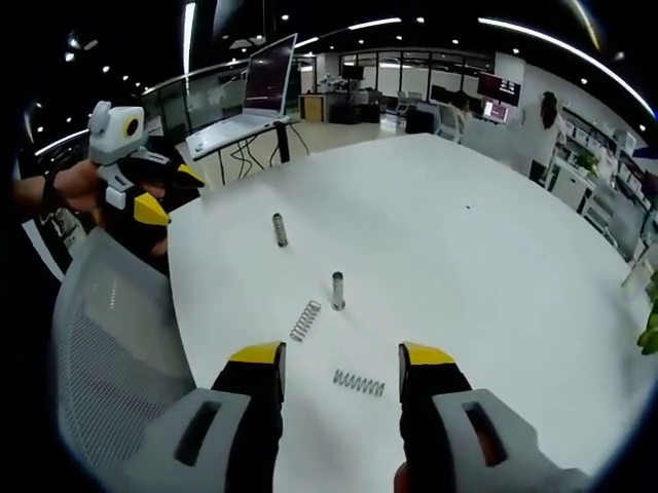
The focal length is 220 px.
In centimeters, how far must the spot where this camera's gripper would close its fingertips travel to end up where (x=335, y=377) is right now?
10.1

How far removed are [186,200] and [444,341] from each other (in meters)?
1.042

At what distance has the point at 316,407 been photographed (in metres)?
0.175

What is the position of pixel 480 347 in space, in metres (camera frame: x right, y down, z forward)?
(0.176, 0.119, 0.207)

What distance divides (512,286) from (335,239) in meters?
0.311

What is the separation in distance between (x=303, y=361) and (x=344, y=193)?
0.356 meters

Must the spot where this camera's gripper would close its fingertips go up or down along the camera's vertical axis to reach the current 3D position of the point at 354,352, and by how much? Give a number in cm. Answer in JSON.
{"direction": "down", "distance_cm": 5.0}

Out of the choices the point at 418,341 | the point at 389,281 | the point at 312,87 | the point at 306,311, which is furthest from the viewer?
the point at 312,87

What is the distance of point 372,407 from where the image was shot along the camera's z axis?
0.174 m

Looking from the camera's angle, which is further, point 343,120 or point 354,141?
point 343,120

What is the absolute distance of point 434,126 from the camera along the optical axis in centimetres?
346.8

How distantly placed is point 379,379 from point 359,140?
3825mm

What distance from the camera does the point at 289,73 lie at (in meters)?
0.389

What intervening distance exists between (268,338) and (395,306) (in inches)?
6.27

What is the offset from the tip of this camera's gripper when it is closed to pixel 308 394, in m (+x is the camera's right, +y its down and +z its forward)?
(-0.033, 0.085, 0.060)

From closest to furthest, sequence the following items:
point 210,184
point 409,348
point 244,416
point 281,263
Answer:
point 244,416
point 409,348
point 281,263
point 210,184

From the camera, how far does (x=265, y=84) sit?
47.0 cm

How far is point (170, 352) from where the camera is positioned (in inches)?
8.13

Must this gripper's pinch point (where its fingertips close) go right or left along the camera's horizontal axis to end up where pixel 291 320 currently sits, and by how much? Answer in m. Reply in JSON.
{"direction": "left", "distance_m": 0.060}

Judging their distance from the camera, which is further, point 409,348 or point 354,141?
point 354,141

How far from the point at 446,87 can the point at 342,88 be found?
8.698 feet

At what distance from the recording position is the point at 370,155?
0.654 m

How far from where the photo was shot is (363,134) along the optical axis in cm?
374.0

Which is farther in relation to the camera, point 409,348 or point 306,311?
point 306,311

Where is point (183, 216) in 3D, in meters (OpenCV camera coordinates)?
(-0.383, -0.087, 0.438)

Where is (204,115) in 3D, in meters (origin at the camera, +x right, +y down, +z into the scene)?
(-3.398, -3.457, 3.966)

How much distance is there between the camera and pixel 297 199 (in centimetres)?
45.3
